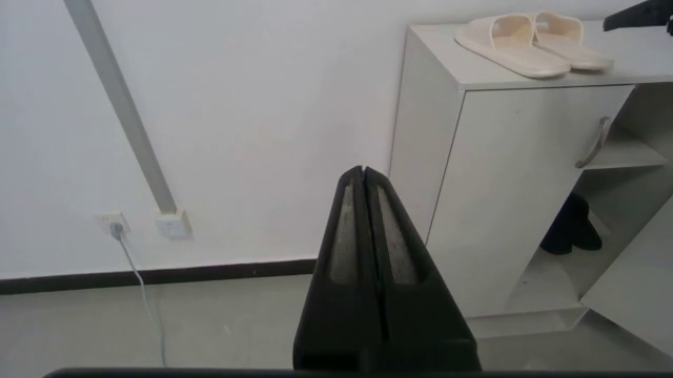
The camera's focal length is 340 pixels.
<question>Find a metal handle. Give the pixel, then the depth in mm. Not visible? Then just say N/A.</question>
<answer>(x=594, y=142), 574 mm</answer>
